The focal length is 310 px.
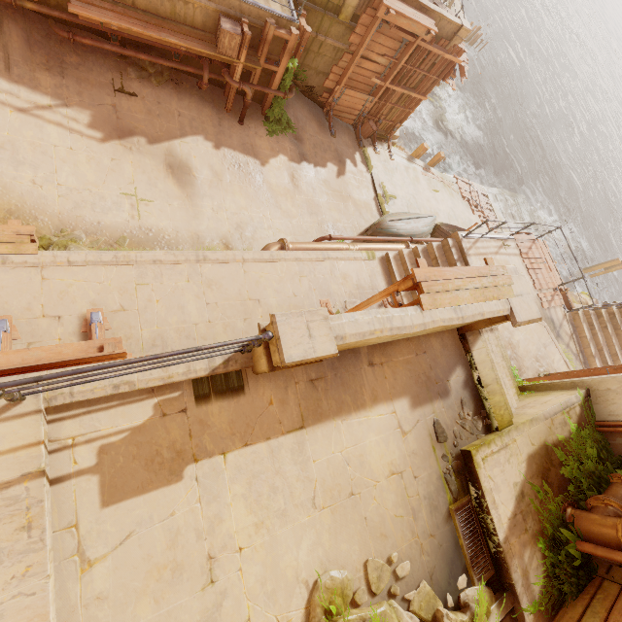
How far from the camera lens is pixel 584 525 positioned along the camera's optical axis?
529 cm

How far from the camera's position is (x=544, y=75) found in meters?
48.1

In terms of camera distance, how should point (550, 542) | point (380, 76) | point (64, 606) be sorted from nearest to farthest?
point (64, 606) → point (550, 542) → point (380, 76)

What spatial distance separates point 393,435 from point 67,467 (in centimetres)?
397

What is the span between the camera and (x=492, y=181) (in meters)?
29.1

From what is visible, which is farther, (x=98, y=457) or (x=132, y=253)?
(x=132, y=253)

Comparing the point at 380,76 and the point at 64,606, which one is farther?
the point at 380,76

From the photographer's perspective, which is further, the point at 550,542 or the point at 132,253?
the point at 132,253

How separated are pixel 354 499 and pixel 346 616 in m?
1.15

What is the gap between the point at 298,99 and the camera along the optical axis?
13.1 meters

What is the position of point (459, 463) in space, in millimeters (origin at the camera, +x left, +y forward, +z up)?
(-2426, 5090, -2489)

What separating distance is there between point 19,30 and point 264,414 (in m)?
11.0

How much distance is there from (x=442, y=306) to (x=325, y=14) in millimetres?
12280

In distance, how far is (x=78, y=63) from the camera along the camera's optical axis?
827 cm

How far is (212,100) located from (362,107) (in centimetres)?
752

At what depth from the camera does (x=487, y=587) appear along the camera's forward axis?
180 inches

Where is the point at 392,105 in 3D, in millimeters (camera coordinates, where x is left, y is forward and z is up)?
(-3939, 15094, 9976)

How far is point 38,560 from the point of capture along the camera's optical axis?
258 centimetres

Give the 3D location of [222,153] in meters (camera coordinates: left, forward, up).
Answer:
(2.99, 10.45, 5.31)

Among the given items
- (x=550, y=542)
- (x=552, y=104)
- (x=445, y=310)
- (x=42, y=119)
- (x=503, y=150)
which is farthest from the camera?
(x=552, y=104)

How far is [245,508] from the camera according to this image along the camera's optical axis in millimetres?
3510

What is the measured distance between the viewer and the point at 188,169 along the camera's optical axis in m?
9.62

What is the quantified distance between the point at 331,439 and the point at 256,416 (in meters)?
1.12
